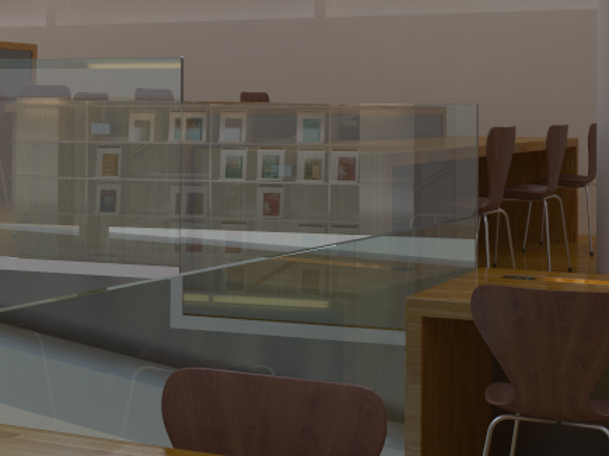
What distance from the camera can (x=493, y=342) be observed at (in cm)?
311

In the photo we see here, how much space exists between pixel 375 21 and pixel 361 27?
4.1 inches

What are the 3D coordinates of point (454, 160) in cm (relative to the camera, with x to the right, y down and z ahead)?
(50, -23, 418)

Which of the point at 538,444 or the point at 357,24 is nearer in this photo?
the point at 538,444

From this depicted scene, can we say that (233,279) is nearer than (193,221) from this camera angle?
Yes

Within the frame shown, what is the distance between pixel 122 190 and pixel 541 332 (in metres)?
2.04

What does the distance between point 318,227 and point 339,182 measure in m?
0.18

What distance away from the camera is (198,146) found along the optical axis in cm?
449

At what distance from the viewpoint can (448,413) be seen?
3725mm

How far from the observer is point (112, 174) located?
462 centimetres

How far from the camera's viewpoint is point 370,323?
346cm

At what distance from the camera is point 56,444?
1.93 metres

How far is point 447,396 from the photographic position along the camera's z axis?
12.2 ft

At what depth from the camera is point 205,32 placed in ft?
28.4

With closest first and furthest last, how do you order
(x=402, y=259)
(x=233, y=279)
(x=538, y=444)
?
(x=233, y=279) → (x=402, y=259) → (x=538, y=444)

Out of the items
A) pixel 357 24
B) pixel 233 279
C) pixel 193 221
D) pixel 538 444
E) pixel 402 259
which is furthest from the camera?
pixel 357 24

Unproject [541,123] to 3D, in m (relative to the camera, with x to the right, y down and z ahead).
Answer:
(1.47, -0.65, 7.75)

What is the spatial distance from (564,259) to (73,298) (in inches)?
175

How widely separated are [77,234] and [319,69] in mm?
3910

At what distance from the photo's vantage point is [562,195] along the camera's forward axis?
7206mm

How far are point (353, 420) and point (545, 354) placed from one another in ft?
4.00

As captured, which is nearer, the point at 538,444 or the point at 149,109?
the point at 538,444

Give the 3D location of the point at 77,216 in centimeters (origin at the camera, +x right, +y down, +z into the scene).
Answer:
(-86, -5, 468)
